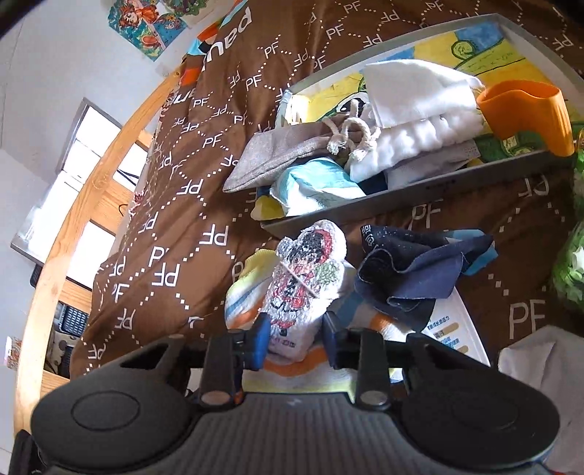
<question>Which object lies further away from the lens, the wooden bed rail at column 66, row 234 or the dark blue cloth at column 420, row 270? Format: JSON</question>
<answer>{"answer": "wooden bed rail"}</answer>
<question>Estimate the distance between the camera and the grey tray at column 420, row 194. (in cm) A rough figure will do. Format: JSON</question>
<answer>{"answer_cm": 19}</answer>
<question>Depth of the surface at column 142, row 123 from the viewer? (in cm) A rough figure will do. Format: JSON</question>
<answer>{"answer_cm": 61}</answer>
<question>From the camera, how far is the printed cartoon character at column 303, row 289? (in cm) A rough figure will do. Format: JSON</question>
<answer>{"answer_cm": 14}</answer>
